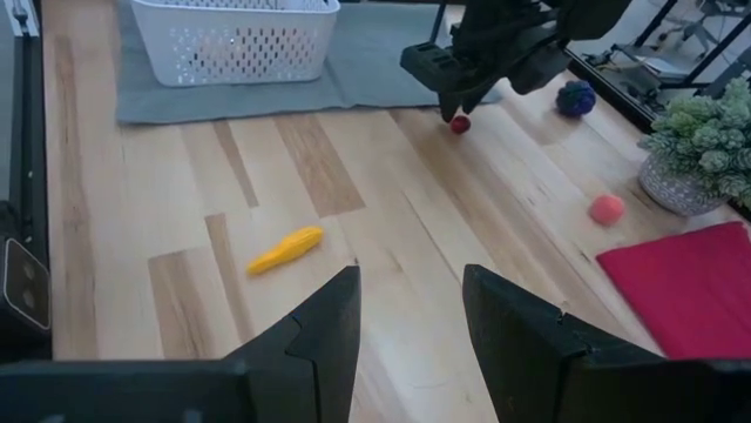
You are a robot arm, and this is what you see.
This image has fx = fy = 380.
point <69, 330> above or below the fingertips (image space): Below
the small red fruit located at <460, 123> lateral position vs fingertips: 8.7 centimetres to the right
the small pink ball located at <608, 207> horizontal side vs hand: Right
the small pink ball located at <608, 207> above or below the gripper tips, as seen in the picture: Above
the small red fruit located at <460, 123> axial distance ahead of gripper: 36.1 centimetres
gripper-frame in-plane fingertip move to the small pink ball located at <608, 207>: 23.6 centimetres to the right; 7.9 centimetres down
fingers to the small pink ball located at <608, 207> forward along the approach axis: 28.4 centimetres
